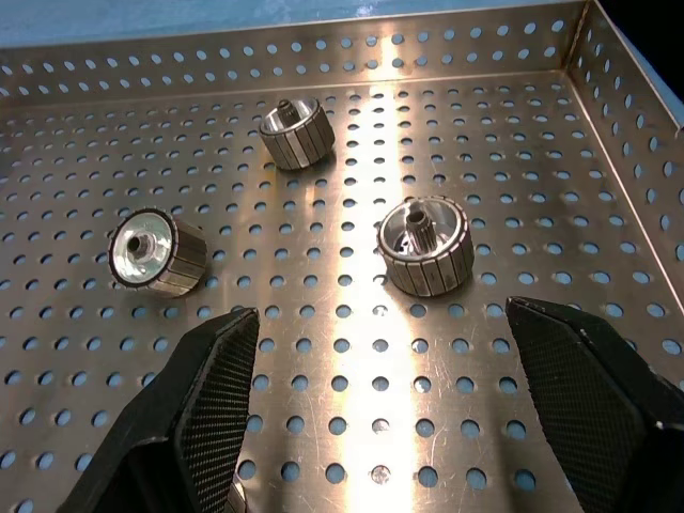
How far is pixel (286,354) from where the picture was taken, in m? The depth is 0.175 meters.
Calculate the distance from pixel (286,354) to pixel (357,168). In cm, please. Roughly 11.1 centimeters.
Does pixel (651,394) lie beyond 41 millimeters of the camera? Yes.
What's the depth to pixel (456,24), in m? It's 0.238 meters away.
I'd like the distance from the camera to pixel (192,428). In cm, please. Around 6.6 centimeters.
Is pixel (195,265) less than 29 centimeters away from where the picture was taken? Yes.
